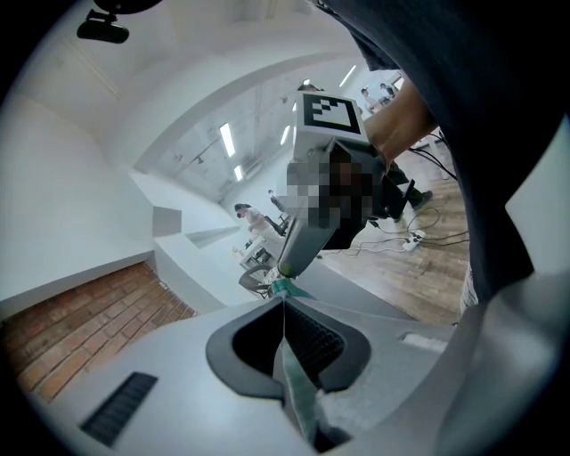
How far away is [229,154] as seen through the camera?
3102 millimetres

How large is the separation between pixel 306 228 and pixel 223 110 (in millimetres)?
3216

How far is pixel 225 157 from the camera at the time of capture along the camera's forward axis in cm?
334.3

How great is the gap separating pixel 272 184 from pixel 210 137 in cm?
265.7

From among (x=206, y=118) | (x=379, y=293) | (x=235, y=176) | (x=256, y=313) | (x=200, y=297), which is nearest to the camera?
(x=256, y=313)

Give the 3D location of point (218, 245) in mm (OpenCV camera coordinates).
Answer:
(-1177, 295, 2272)

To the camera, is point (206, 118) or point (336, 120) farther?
point (206, 118)

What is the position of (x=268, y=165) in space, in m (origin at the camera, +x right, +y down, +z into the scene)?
(-0.602, -2.424, 4.826)

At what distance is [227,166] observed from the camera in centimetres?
375.6

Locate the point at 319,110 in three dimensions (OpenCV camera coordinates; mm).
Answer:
(32, -108, 98)

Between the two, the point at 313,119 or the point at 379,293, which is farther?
the point at 379,293

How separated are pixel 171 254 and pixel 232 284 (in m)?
0.587

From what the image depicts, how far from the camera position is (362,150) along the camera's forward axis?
99 millimetres

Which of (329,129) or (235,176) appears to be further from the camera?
(235,176)

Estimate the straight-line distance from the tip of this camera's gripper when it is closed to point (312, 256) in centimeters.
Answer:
3.5

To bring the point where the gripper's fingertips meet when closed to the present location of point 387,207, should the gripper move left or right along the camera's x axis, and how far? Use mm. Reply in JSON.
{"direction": "right", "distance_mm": 103}

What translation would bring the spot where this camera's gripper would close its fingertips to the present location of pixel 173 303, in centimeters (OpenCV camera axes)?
(-72.4, 42.7, 54.9)

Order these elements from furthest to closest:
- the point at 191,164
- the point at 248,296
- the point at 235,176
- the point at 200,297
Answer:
1. the point at 235,176
2. the point at 191,164
3. the point at 248,296
4. the point at 200,297

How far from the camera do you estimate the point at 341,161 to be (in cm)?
10.3

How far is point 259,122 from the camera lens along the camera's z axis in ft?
10.225

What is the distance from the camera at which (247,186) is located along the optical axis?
15.772 feet

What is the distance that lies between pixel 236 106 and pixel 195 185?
2267mm

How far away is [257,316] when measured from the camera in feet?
0.251

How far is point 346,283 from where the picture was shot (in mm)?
363

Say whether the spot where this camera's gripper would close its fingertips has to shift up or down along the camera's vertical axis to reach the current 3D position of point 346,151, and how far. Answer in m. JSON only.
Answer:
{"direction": "up", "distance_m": 0.117}

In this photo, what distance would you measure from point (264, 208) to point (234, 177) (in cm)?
165.8

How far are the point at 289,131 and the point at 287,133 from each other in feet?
0.321
